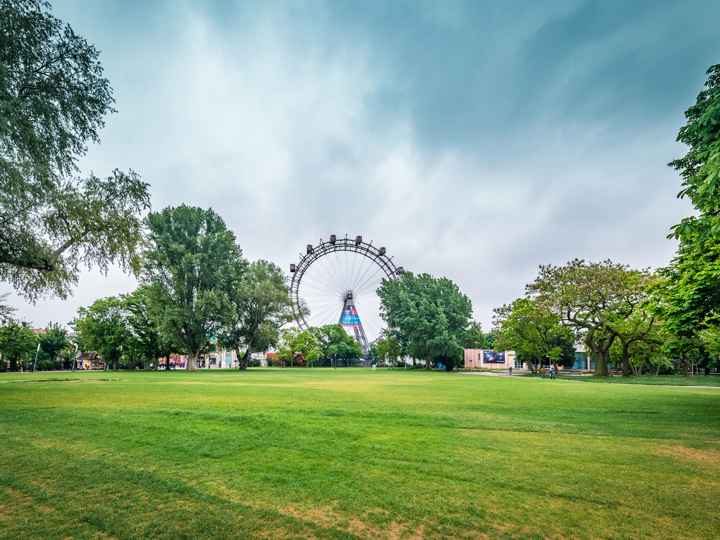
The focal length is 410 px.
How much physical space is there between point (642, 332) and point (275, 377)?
32.4 meters

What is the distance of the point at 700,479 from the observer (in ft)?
18.6

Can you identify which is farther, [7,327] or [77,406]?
[7,327]

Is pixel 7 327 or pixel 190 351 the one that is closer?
pixel 190 351

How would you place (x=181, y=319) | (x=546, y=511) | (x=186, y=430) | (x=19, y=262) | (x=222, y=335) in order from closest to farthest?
(x=546, y=511)
(x=186, y=430)
(x=19, y=262)
(x=181, y=319)
(x=222, y=335)

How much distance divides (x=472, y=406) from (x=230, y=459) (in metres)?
8.78

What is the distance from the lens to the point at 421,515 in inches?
173

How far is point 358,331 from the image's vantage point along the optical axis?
7431cm

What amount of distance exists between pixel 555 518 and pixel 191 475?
456 centimetres

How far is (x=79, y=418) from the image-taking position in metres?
9.48

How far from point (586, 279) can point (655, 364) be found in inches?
1239

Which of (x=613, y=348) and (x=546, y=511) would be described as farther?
(x=613, y=348)

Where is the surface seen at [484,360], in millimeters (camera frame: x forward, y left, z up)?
(77474, -23723, -17218)

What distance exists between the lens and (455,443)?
7521mm

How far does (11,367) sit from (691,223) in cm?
7604

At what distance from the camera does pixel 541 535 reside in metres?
3.96

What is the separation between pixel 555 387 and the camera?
2368 cm

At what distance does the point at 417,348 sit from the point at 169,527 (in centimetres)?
5273

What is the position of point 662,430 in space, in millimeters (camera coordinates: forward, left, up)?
(9271, -6905, -3658)

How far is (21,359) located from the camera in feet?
190

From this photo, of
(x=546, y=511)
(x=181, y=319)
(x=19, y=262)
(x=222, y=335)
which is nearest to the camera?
(x=546, y=511)

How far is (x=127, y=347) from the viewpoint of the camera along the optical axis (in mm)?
52395

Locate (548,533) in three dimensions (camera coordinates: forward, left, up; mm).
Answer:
(3993, -1851, -2594)
